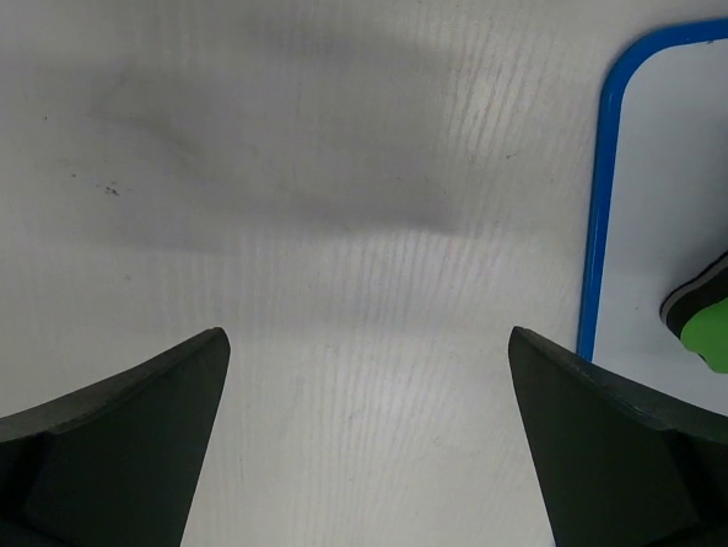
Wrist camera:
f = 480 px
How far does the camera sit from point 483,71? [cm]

15.3 centimetres

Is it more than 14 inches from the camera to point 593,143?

no

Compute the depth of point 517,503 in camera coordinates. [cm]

24.8 centimetres

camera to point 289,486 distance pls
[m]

0.235 metres

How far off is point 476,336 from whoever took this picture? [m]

0.199 metres

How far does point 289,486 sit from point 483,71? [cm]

20.2 centimetres

